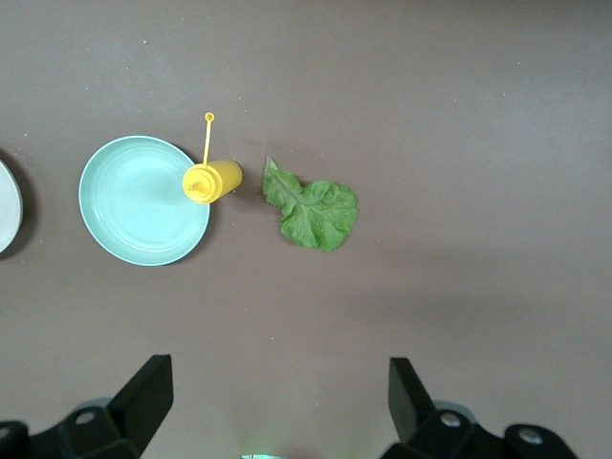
Ignoring sideways offset, the green lettuce leaf is ahead of the fingertips along the gripper's pointing direction by 418 millimeters.
Lining the jaws up with the green lettuce leaf requires a translation of 32 millimeters to the right and 43 millimeters up.
